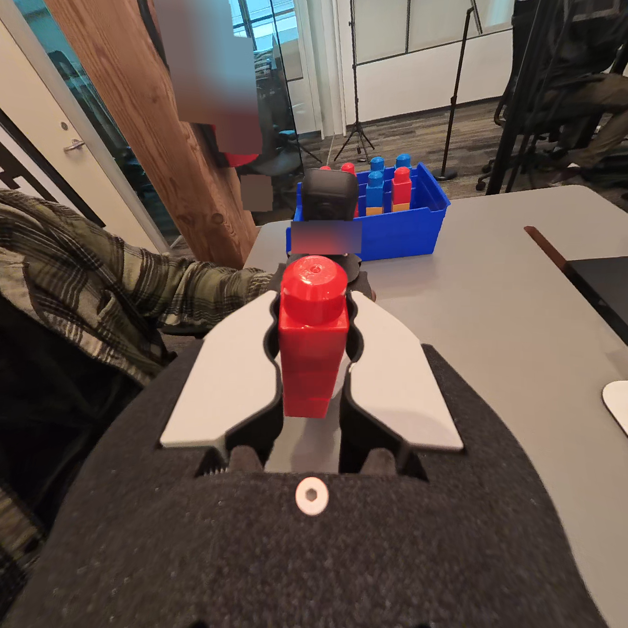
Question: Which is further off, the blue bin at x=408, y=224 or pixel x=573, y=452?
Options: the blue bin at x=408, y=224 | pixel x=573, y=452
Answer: the blue bin at x=408, y=224

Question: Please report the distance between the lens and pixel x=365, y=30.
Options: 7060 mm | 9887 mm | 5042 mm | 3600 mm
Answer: 3600 mm

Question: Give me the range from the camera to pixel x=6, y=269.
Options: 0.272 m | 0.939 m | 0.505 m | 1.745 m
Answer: 0.272 m

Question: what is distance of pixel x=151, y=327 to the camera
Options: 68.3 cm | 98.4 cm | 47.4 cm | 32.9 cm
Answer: 47.4 cm

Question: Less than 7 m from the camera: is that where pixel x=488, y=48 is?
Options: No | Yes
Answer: Yes

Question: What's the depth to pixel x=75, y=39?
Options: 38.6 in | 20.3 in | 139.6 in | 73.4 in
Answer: 20.3 in

